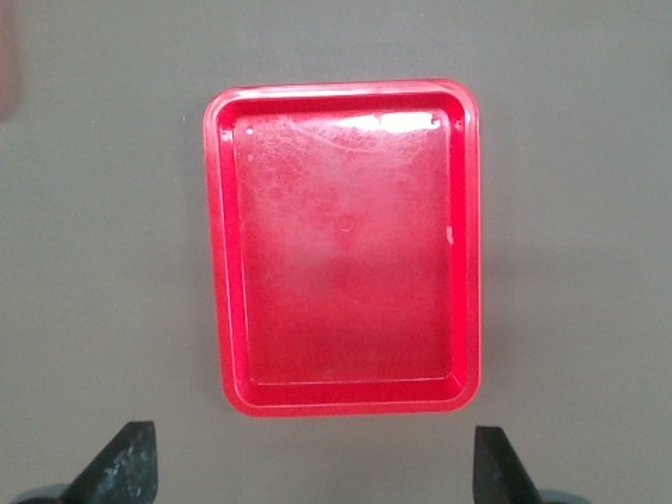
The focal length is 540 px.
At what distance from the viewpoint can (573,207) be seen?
548 mm

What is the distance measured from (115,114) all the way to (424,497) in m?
0.530

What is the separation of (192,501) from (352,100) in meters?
0.475

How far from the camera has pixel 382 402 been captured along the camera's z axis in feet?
1.840

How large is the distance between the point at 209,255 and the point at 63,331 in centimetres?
18.2

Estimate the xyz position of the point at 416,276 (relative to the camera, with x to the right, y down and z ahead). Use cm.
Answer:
(8.4, 2.5, 56.5)

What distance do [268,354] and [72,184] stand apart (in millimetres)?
272

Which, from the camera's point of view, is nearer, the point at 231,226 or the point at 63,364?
the point at 231,226

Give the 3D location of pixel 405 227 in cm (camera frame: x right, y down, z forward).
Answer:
(7.2, -2.5, 55.8)

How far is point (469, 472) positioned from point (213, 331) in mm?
322

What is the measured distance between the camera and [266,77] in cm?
54.2

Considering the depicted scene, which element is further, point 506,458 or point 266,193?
point 266,193

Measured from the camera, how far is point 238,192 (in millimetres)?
559

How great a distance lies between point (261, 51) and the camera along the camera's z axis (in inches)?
21.21

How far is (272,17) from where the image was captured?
533 mm

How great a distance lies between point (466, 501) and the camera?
0.605 metres

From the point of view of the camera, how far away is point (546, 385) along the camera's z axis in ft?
1.899

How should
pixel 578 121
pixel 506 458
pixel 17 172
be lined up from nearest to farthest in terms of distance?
pixel 506 458
pixel 578 121
pixel 17 172

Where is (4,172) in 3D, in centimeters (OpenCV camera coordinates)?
(-34.5, -8.3, 57.1)

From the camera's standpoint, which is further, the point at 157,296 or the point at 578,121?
the point at 157,296

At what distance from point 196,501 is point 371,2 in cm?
57.0

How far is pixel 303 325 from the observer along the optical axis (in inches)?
22.82

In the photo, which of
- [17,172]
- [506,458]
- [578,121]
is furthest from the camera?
[17,172]
